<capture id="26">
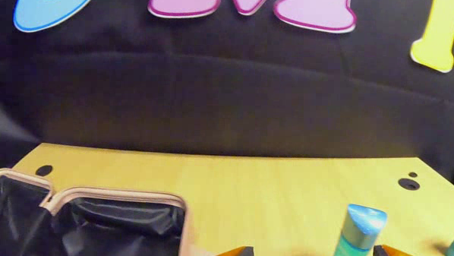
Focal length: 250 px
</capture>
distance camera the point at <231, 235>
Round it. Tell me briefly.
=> 33 cm.
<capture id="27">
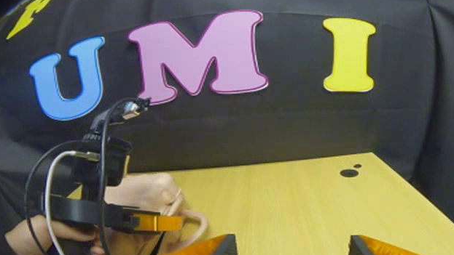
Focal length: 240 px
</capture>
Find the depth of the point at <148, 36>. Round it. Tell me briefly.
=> Estimated at 60 cm.
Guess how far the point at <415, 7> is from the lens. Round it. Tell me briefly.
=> I'd estimate 51 cm.
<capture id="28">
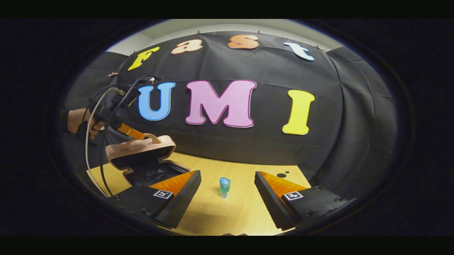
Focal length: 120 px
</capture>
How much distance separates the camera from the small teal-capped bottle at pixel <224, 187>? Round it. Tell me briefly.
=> Maybe 34 cm.
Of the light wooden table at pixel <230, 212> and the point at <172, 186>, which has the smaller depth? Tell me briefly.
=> Closer: the point at <172, 186>
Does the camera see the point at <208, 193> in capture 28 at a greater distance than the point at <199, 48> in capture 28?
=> No.
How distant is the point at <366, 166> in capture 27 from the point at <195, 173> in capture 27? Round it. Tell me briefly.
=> approx 57 cm
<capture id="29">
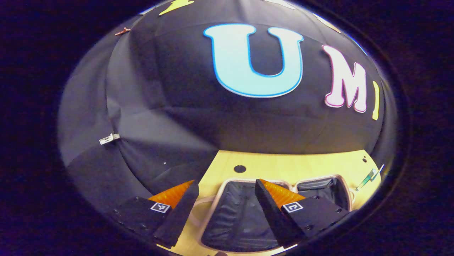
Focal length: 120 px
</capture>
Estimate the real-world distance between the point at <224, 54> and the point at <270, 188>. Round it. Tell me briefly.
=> It comes to 36 cm.
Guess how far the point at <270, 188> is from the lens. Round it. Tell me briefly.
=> Approximately 11 cm.
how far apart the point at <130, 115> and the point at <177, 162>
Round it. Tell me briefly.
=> Somewhere around 35 cm.
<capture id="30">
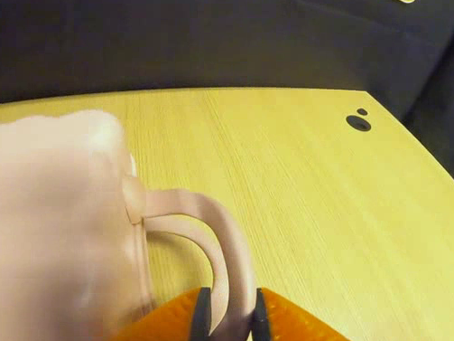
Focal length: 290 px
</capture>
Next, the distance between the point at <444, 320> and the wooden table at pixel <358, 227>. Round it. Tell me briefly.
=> They're about 20 cm apart.
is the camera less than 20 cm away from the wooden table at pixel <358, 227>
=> No.
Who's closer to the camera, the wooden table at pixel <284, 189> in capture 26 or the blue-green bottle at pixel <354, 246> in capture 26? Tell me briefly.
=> Closer: the blue-green bottle
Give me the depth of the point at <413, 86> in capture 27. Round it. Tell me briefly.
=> Roughly 61 cm.
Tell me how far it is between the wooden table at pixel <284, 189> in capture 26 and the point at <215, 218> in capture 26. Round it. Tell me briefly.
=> ~15 cm
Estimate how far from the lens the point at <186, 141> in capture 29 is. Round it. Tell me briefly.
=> That's 52 cm.
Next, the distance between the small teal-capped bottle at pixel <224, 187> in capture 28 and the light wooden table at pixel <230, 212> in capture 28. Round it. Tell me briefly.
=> 12 cm or so.
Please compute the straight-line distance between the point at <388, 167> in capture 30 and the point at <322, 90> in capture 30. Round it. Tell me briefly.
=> Best guess: 25 cm.
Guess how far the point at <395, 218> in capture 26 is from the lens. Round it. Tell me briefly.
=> The point at <395, 218> in capture 26 sits about 32 cm away.
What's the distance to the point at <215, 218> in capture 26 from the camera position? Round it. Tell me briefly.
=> About 37 cm.
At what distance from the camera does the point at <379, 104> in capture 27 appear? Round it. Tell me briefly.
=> The camera is 64 cm from the point at <379, 104> in capture 27.
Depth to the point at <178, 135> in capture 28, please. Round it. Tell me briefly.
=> The camera is 68 cm from the point at <178, 135> in capture 28.
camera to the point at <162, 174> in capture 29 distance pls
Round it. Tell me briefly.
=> About 46 cm.
